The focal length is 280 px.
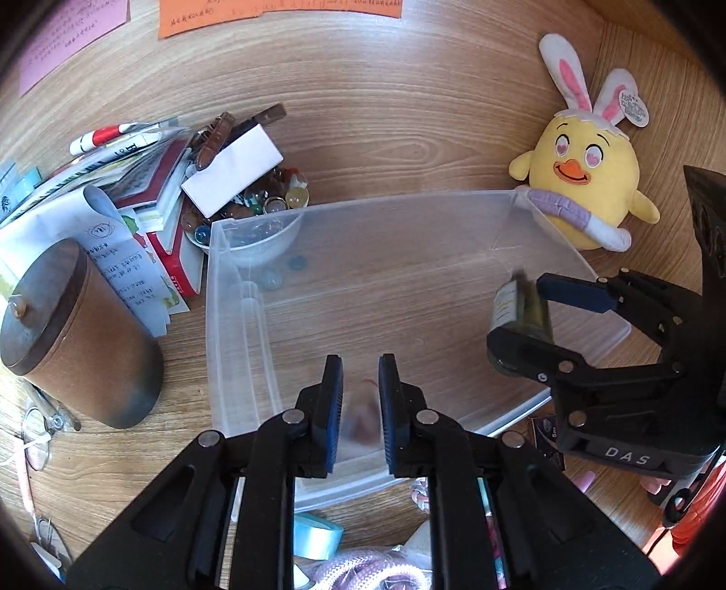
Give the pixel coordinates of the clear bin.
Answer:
(236, 317)

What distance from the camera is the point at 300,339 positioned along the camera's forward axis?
0.647 feet

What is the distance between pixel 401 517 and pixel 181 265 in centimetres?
22.5

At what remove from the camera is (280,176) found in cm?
22.1

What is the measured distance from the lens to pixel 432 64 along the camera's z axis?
7.85 inches

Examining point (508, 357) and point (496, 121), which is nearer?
point (508, 357)

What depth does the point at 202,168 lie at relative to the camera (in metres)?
0.14

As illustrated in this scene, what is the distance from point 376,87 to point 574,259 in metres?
0.23

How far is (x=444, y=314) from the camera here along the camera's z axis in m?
0.22

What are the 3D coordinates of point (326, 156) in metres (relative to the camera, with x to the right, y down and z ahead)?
(-0.036, -0.137, 0.254)

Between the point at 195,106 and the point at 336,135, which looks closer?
the point at 195,106

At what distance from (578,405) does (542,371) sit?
2.8 cm

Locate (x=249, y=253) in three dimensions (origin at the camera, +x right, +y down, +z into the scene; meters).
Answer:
(-0.080, -0.029, 0.185)

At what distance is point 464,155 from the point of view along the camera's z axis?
0.979 feet

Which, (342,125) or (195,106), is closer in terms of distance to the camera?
(195,106)

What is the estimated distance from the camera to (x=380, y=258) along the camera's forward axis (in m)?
0.23

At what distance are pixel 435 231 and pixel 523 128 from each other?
9.24 inches

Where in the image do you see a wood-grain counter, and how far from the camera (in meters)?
[181, 363], 0.175 meters

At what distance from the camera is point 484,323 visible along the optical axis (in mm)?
215
